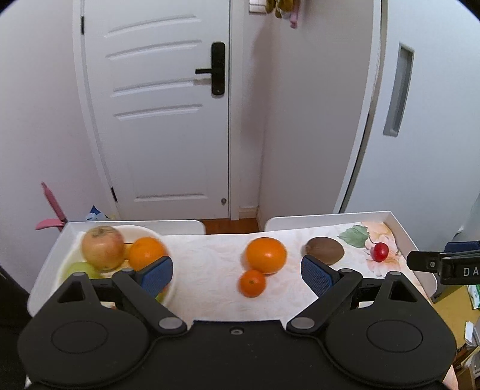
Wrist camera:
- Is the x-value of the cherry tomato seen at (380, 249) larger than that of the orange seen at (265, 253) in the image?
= yes
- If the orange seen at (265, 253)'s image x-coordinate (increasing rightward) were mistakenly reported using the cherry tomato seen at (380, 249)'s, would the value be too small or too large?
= too large
